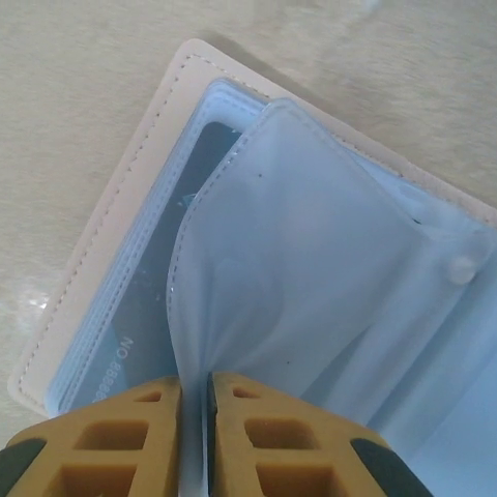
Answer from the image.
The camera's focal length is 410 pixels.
Query: Of two statements, 'the card holder at (x=96, y=249) is left of the centre' and 'the card holder at (x=96, y=249) is right of the centre', which is true, the first or the second?
Result: the first
Query: To slide the card holder at (x=96, y=249) toward the centre of the photo, which side of it should you push on, right or left?
Result: left
